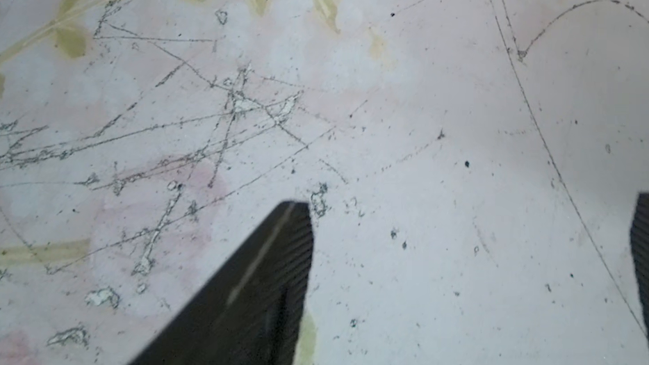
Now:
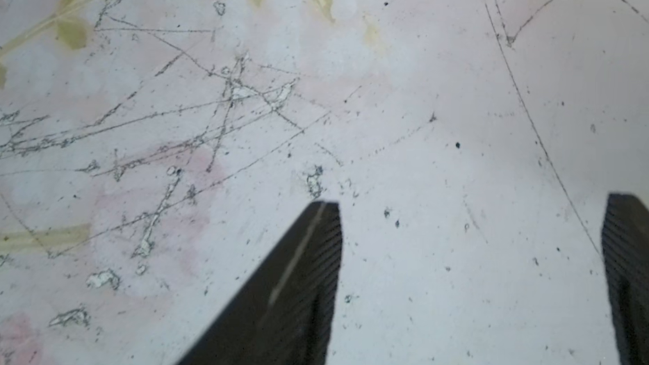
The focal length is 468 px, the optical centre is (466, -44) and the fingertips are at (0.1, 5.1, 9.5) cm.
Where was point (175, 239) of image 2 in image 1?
[176, 256]
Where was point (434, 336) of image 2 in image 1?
[443, 363]
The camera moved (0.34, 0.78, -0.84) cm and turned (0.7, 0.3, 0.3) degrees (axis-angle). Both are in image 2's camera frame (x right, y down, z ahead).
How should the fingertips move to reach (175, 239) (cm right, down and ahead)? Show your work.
In image 1: (176, 256)
Lens distortion: small
With the camera's turn undone = (176, 256) rotated by (-0.7, -0.3, -0.3) degrees = (172, 267)
Parallax in y = 267 − 239 = 28 px
Pixels from centre = 267 − (-44) = 311 px
Depth = (focal length × move down − pixels from centre × move ahead) / parallax = (468 × 0.78 − 311 × (-0.84)) / 28 = (365.04 − (-261.24)) / 28 = 626.28 / 28 = 22.4 cm
Right of the camera ≈ -14.0 cm
Down from the camera ≈ 12.7 cm
From the fingertips = (right, down, depth) − fingertips = (-14.0, 12.7, 22.4) − (0.1, 5.1, 9.5) = (-14.1, 7.6, 12.9) cm
Would the fingertips close on that exact spot? no
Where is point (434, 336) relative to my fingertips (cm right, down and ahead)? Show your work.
In image 1: (443, 363)
Lens distortion: small
With the camera's turn undone = (443, 363) rotated by (-0.7, -0.3, -0.3) degrees = (442, 373)
Parallax in y = 373 − 336 = 37 px
Pixels from centre = 373 − (-44) = 417 px
Depth = (focal length × move down − pixels from centre × move ahead) / parallax = (468 × 0.78 − 417 × (-0.84)) / 37 = (365.04 − (-350.28)) / 37 = 715.32 / 37 = 19.3 cm
Right of the camera ≈ -1.3 cm
Down from the camera ≈ 14.6 cm
From the fingertips = (right, down, depth) − fingertips = (-1.3, 14.6, 19.3) − (0.1, 5.1, 9.5) = (-1.4, 9.5, 9.8) cm
Would the fingertips close on that exact spot? no
